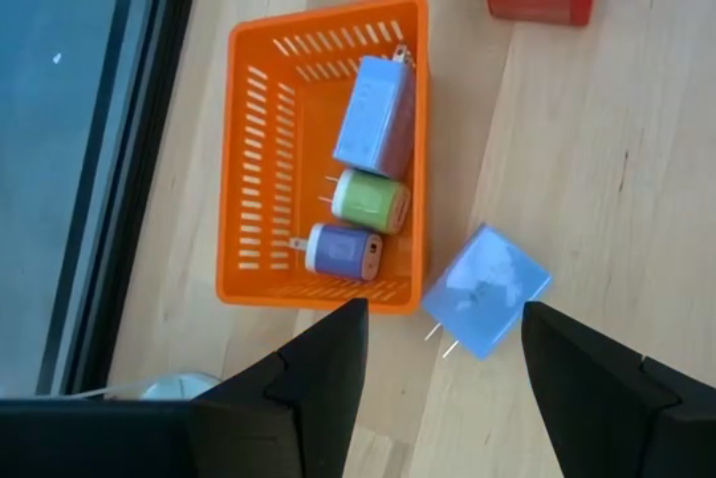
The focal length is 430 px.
> Which way should the wrist camera pan, right or left, to push the blue block at pixel [493, 279] out of the image soonest? Return JSON.
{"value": "left"}
> A card covers exactly one half of the image, right or left. Which half must it be if the blue block at pixel [493, 279] is showing? Return JSON.
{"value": "left"}
